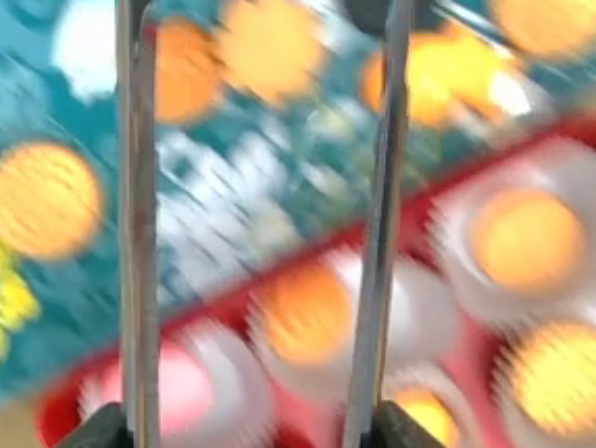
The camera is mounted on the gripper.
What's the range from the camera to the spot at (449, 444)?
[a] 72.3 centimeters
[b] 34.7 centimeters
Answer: b
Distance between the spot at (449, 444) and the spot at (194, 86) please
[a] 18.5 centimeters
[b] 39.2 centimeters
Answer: a
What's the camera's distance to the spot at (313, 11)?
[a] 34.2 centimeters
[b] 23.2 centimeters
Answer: a
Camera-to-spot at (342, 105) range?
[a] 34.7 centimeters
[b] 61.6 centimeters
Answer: a
